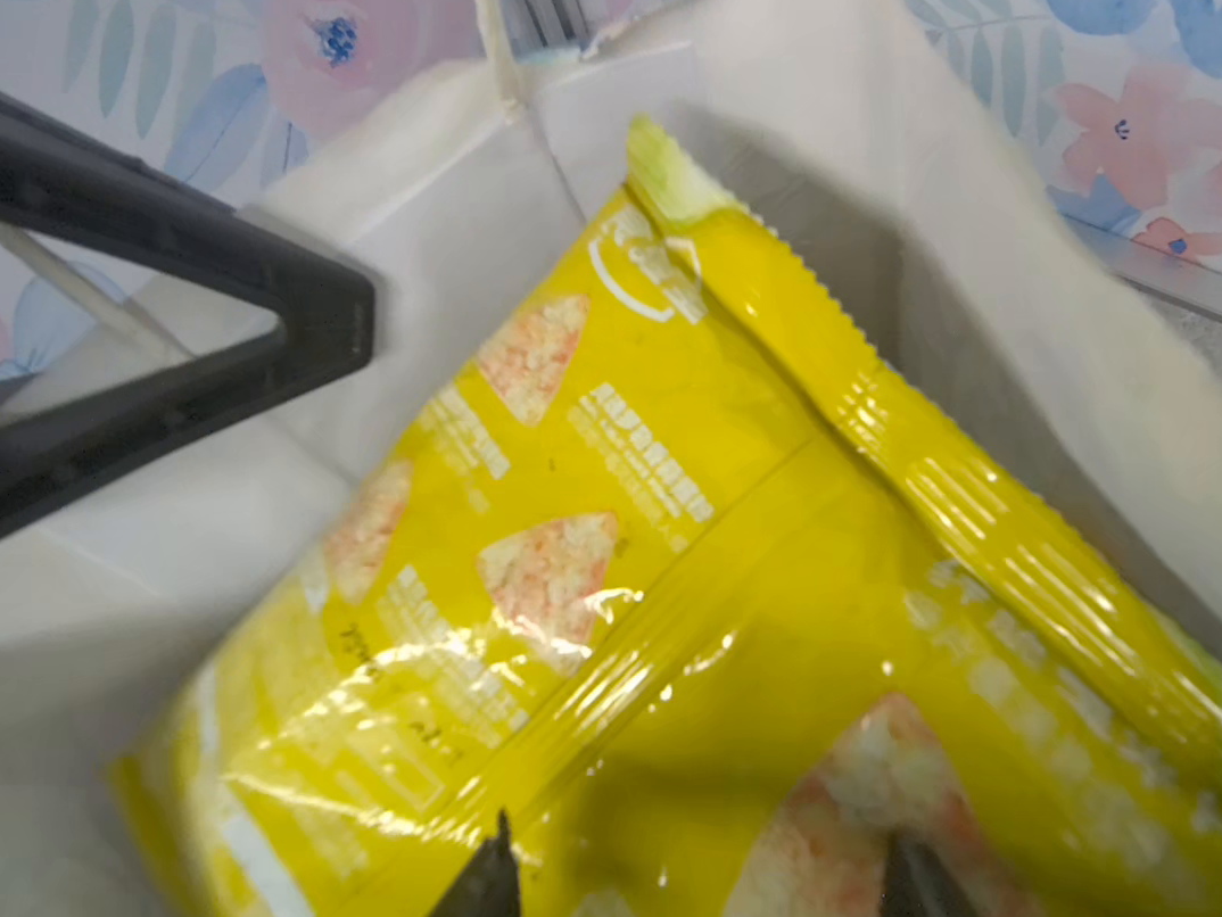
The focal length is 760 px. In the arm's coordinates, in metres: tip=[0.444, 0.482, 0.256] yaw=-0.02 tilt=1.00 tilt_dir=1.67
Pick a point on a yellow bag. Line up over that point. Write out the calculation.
Yellow bag: pixel (674, 592)
Going straight down, the gripper lands at: (703, 889)
Gap right in the picture ≈ -0.002 m
Gap up in the picture ≈ 0.033 m
Picture right, in the arm's axes = (cos(yaw), sin(yaw)) = (cos(-0.02), sin(-0.02)) = (1.000, -0.020)
Picture up, in the arm's axes = (-sin(yaw), cos(yaw)) = (0.020, 1.000)
Move = gap right * picture right + gap up * picture up = -0.002 * (1.000, -0.020) + 0.033 * (0.020, 1.000) = (-0.001, 0.033) m
Target = tip + move = (0.444, 0.482) + (-0.001, 0.033) = (0.443, 0.515) m
Distance to move = sqrt((-0.001)^2 + 0.033^2) = 0.033 m
Lined up to begin with (within 0.02 m)? 0.033 >= 0.02, so no
